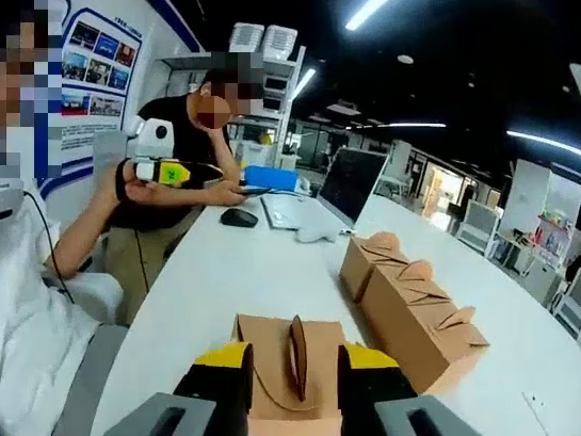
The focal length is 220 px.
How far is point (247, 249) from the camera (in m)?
0.469
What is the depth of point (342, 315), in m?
0.335
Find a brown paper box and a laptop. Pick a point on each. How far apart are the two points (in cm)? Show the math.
Brown paper box: at (366, 254), depth: about 35.8 cm
Laptop: at (356, 170), depth: about 72.3 cm
Gap across the image: about 28.0 cm
Depth gap = 72.3 - 35.8 = 36.5 cm
Straight-line distance = sqrt(gap across the image^2 + depth gap^2) = sqrt(28.0^2 + 36.5^2) = 46.0 cm
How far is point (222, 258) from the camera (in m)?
0.419
